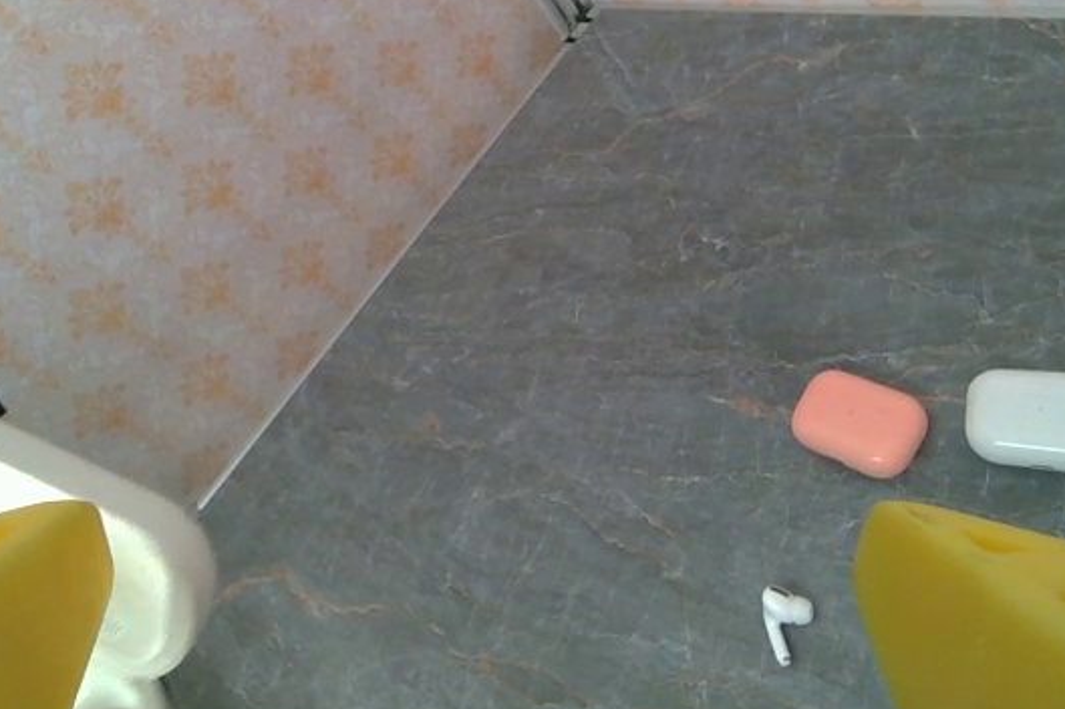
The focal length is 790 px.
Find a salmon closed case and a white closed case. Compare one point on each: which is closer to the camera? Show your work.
Salmon closed case: at (858, 421), depth ≈ 38.5 cm
White closed case: at (1039, 421), depth ≈ 34.0 cm
Comparison: 34.0 < 38.5
Closer to the camera: white closed case
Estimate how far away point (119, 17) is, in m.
0.638
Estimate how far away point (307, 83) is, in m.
0.741
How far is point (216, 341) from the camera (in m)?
0.753
